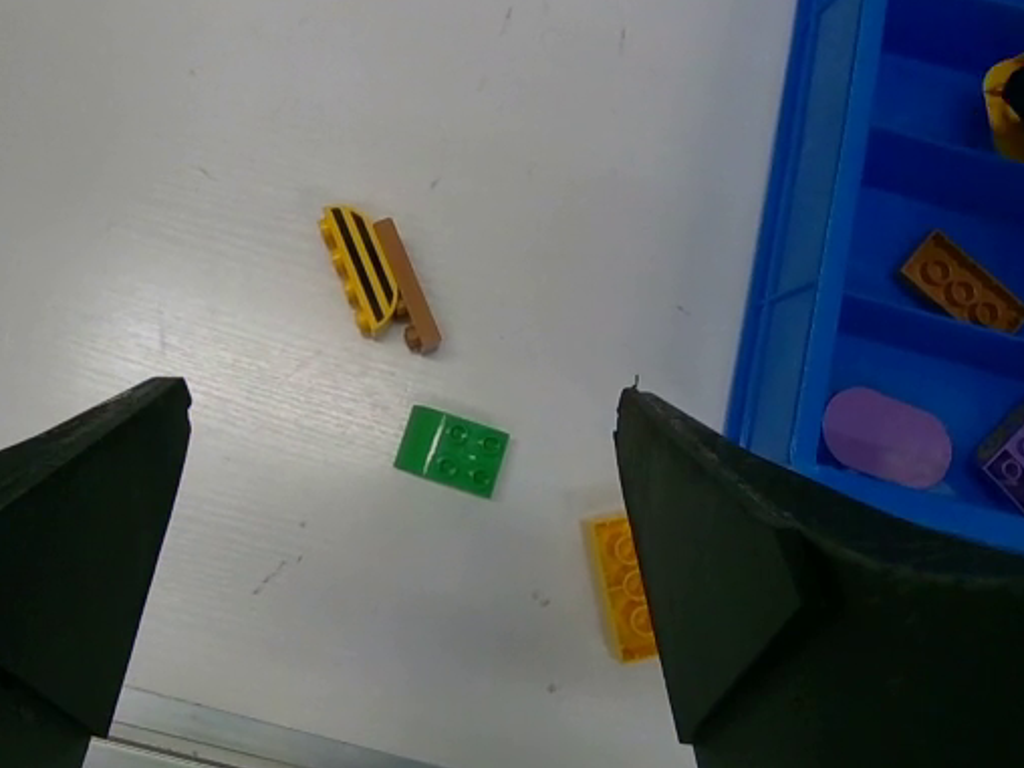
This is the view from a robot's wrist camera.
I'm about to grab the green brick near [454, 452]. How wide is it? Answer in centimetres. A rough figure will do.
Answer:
~3 cm
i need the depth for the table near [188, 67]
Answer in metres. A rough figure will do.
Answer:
~0.41 m
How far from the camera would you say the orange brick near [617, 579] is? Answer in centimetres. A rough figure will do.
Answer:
~36 cm
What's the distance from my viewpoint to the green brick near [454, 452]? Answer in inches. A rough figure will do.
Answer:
~14 in
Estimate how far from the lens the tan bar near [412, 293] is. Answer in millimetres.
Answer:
~367 mm
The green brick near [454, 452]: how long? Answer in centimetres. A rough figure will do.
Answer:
~5 cm
